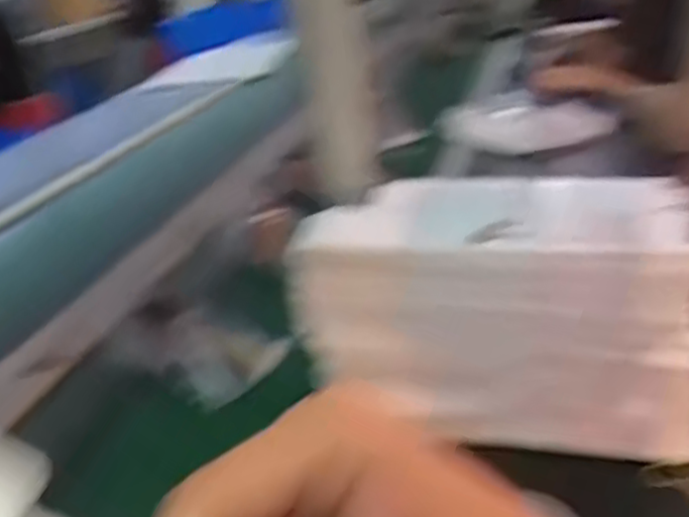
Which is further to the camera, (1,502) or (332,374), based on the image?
(332,374)

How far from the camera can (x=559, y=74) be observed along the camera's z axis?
1.44 meters

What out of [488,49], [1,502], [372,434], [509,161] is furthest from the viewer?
[488,49]

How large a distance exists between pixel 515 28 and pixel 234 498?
218.5 cm

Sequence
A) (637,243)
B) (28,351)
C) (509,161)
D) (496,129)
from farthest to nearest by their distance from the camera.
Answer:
(496,129) → (509,161) → (28,351) → (637,243)

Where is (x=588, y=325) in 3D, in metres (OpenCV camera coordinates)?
(0.164, 0.045, 0.487)

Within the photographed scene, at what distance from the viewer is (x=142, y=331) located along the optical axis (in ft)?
2.40

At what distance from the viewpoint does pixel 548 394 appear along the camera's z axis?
1.762 ft

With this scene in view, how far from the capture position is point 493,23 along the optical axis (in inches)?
86.32

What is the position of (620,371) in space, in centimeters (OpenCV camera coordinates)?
(19.1, 7.8, 50.2)

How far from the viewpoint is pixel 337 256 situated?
51.1 centimetres

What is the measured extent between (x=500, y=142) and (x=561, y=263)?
1042 millimetres

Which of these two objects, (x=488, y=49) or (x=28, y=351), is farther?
(x=488, y=49)

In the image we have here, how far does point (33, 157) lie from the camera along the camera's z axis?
6.283ft

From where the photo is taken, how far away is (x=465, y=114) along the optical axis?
4.639 feet

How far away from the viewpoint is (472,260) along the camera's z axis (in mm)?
486

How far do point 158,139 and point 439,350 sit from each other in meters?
0.92

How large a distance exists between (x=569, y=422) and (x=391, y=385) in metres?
0.14

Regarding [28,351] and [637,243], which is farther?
[28,351]

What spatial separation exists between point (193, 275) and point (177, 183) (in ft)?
1.23

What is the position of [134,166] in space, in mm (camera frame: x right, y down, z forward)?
(-385, -170, 1355)

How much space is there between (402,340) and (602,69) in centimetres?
105.6

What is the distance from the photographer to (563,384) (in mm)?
527
